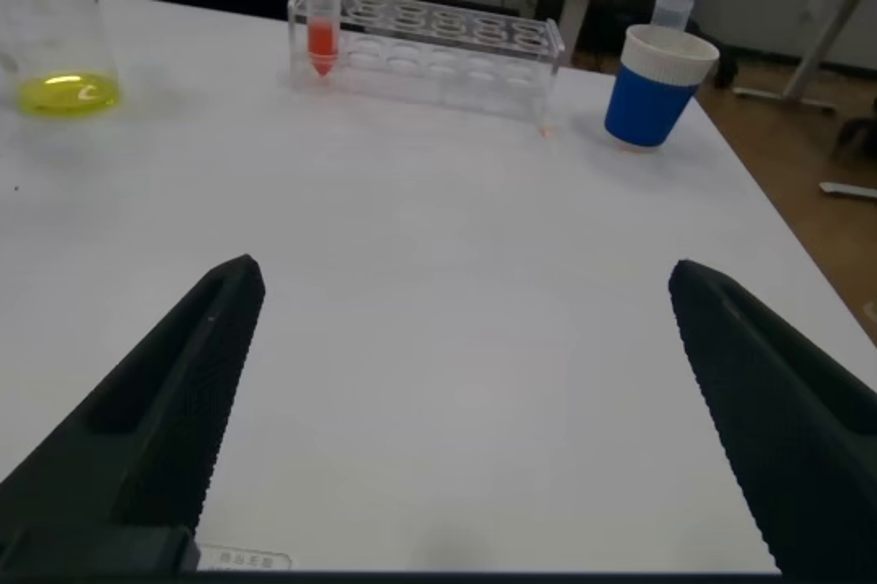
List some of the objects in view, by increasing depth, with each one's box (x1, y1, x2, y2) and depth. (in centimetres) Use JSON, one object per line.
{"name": "blue and white cup", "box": [605, 24, 719, 150], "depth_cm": 43.8}
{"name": "clear test tube rack", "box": [288, 0, 565, 127], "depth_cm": 51.1}

